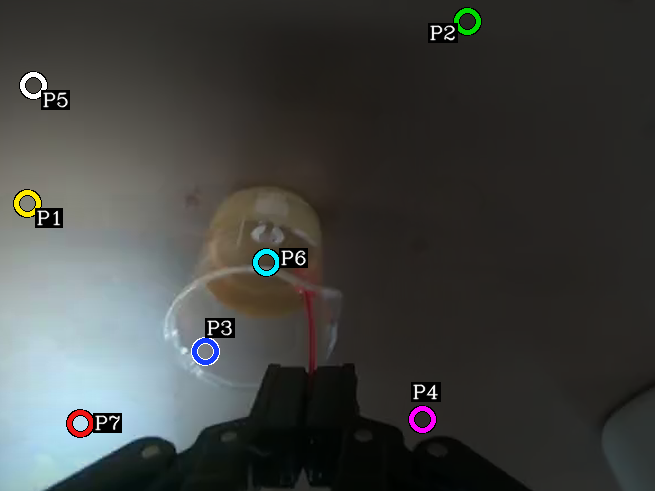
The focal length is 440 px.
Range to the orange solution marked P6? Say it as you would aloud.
eight inches
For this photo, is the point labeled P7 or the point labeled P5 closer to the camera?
the point labeled P5
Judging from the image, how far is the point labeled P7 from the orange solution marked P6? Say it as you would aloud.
twelve inches
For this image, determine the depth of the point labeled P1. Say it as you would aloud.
ten inches
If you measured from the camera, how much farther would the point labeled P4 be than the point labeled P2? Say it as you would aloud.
seven inches
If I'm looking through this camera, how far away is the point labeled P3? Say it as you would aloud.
nine inches
